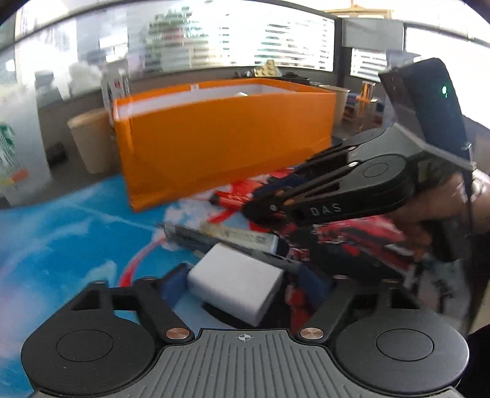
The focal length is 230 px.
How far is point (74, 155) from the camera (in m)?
0.388
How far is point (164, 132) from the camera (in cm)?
19.4
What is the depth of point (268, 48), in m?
0.516
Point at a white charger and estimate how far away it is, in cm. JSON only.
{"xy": [235, 286], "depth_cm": 12.4}
